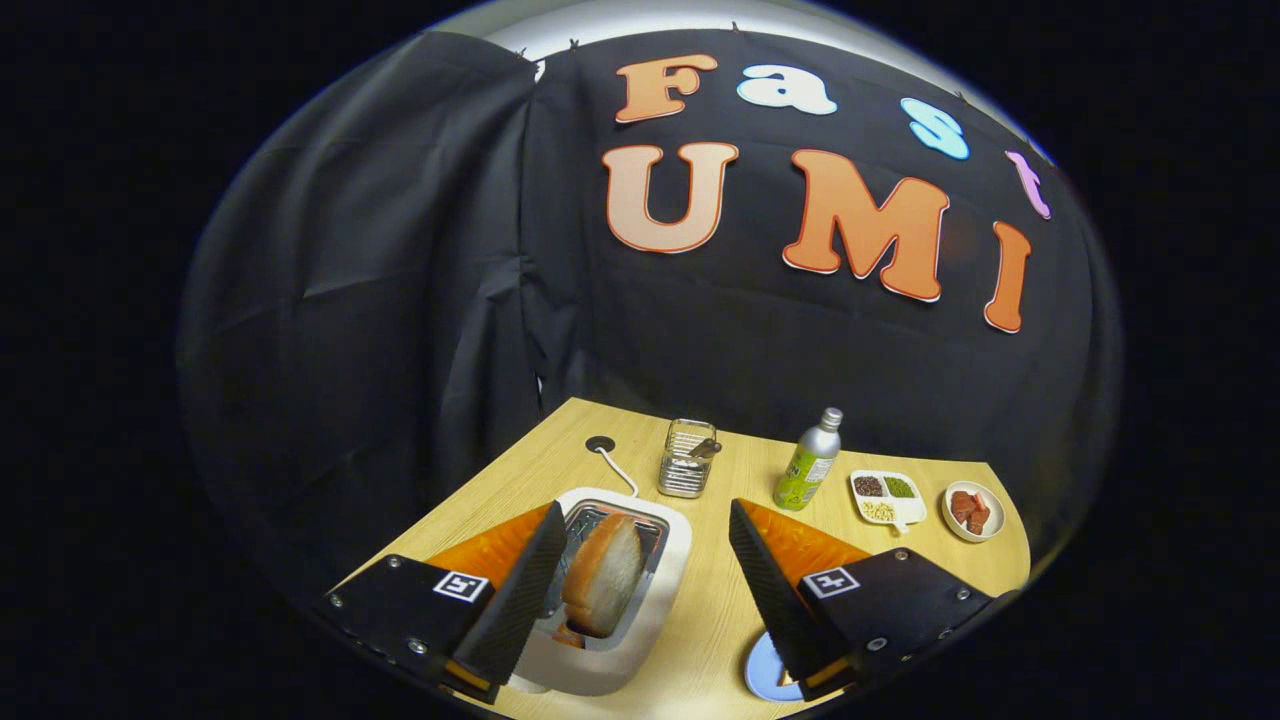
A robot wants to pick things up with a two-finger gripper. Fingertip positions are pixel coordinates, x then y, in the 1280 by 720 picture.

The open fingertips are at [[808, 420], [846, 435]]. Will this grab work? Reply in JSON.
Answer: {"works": true}

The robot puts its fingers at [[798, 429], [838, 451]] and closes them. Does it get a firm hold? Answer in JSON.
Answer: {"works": false, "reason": "misses"}

